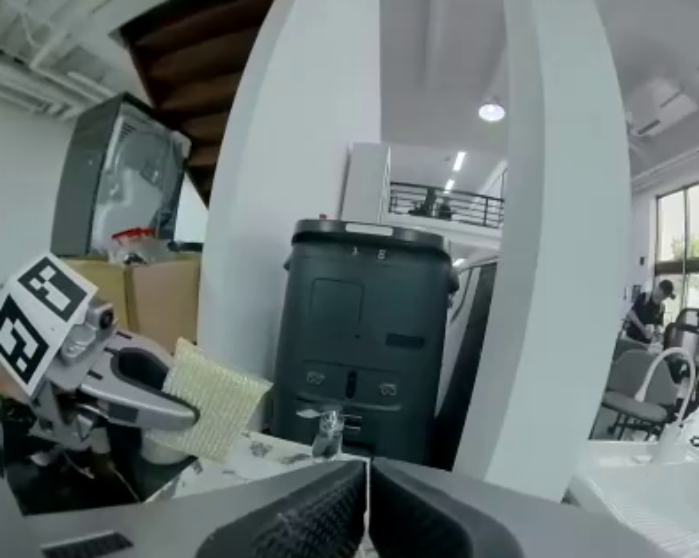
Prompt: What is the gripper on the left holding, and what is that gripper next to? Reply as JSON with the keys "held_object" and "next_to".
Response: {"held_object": "pale yellow textured sponge or cloth", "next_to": "cardboard box"}

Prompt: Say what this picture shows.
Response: A wrist-level view of an indoor space shows a gripper on the left holding a pale yellow textured pad, with a large dark bin and white pillars behind it.

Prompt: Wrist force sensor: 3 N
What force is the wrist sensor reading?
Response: The wrist force sensor reads 3 N.

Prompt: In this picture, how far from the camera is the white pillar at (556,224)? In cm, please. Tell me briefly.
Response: I'd say 42.0 cm.

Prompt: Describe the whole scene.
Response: The view is a wide, curved one of a bright indoor space with white walls and pillars, a dark bin in the middle and the underside of brown stairs at the upper left. On the left, a grey gripper with black and white markers holds a pale yellow pad near a cardboard box. On the right, there is a white sink with a curved faucet, and a person in a dark cap is near a window in the background.

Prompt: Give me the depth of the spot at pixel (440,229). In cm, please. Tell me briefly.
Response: Around 548.1 cm.

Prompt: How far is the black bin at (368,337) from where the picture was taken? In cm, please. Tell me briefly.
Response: About 79.4 cm.

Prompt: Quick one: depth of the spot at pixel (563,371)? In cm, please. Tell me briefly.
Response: It's roughly 39.9 cm from the lens.

